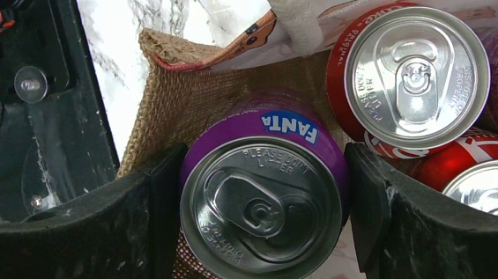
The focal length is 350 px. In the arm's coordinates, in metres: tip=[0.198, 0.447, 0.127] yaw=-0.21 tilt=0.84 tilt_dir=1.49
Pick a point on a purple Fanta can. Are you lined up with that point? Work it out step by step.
Purple Fanta can: at (260, 218)
Going straight down, the gripper lands at: (267, 148)
Error right in the picture ≈ 0.003 m
Error up in the picture ≈ -0.018 m
Picture right, in the arm's axes = (cos(yaw), sin(yaw)) = (cos(-0.21), sin(-0.21)) = (0.978, -0.208)
Picture up, in the arm's axes = (-sin(yaw), cos(yaw)) = (0.208, 0.978)
Move = error right × picture right + error up × picture up = 0.003 × (0.978, -0.208) + (-0.018) × (0.208, 0.978) = (-0.001, -0.018) m
Target = tip + move = (0.198, 0.447) + (-0.001, -0.018) = (0.197, 0.429) m
Length of the move = √((-0.001)² + (-0.018)²) = 0.018 m
Lined up (within 0.02 m)? 0.018 < 0.02, so yes
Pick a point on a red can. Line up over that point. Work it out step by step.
Red can: at (410, 78)
Going straight down, the gripper lands at: (267, 148)
Error right in the picture ≈ 0.056 m
Error up in the picture ≈ 0.028 m
Picture right, in the arm's axes = (cos(yaw), sin(yaw)) = (cos(-0.21), sin(-0.21)) = (0.978, -0.208)
Picture up, in the arm's axes = (-sin(yaw), cos(yaw)) = (0.208, 0.978)
Move = error right × picture right + error up × picture up = 0.056 × (0.978, -0.208) + 0.028 × (0.208, 0.978) = (0.061, 0.016) m
Target = tip + move = (0.198, 0.447) + (0.061, 0.016) = (0.259, 0.463) m
Length of the move = √(0.061² + 0.016²) = 0.063 m
Lined up already (within 0.02 m)? 0.063 ≥ 0.02, so no
